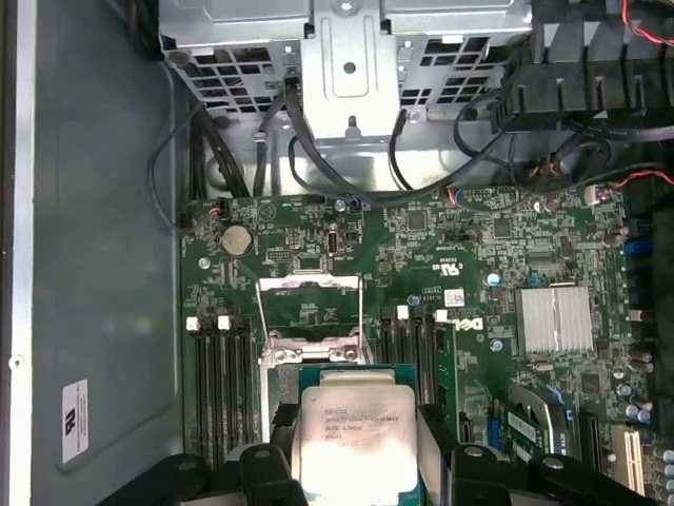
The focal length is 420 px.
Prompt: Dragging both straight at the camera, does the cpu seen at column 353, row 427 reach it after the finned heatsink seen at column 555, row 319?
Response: No

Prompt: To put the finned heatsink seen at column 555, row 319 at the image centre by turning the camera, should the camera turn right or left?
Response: Right

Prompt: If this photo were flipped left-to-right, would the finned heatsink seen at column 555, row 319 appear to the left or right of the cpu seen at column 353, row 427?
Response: Left

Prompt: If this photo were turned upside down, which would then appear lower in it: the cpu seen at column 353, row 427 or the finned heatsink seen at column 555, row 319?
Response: The finned heatsink

